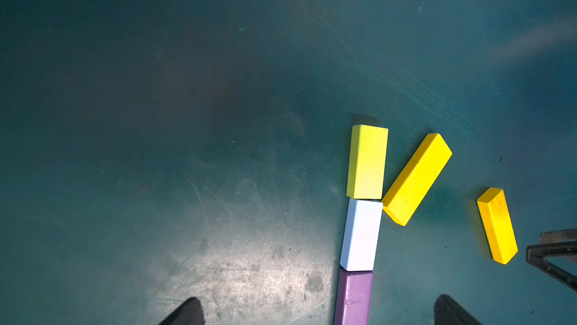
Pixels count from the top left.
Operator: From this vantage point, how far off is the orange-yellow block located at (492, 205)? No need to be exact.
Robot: 11 inches
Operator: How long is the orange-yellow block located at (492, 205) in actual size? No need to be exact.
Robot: 4 inches
